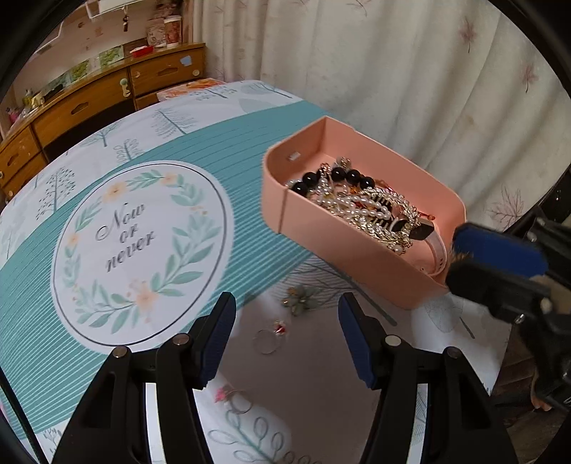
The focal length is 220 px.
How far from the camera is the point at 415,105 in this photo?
0.26 metres

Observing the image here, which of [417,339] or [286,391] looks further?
[417,339]

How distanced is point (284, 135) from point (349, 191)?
0.13 meters

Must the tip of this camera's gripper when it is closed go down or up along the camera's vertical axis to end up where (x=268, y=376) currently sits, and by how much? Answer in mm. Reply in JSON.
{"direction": "down", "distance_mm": 47}

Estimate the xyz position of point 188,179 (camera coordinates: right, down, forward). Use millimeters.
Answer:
(-95, -62, 197)

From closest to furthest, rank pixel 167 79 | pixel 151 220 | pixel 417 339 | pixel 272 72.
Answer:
pixel 417 339 → pixel 151 220 → pixel 272 72 → pixel 167 79

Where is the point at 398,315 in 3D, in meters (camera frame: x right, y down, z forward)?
(0.087, 0.056, 0.145)

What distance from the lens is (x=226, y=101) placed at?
31.2 centimetres

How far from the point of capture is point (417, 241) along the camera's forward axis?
0.18m

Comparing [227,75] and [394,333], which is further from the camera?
[227,75]

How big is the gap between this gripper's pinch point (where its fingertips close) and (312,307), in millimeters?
25

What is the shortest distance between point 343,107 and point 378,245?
0.41 m

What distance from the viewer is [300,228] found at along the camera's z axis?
0.15 m

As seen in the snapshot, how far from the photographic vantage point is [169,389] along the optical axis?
0.05 m

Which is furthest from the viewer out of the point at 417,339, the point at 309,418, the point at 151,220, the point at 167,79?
the point at 167,79

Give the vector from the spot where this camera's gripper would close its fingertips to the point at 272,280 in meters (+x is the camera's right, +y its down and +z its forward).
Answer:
(-0.008, -0.008, 0.020)

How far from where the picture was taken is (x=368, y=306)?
0.482ft

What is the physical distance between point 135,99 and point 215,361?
1.03 m

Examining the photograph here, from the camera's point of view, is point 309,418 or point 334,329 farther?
point 334,329

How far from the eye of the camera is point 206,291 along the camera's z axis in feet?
0.46

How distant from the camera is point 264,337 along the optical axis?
0.13m

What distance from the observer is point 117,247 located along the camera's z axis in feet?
0.48

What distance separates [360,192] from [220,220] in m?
0.12

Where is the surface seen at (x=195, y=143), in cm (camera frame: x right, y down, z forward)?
(-10.8, -12.0, 23.3)

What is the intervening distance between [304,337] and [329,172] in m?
0.14

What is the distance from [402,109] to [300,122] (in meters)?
0.18

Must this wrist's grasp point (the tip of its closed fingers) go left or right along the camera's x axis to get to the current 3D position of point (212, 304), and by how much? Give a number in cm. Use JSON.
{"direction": "left", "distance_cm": 4.8}
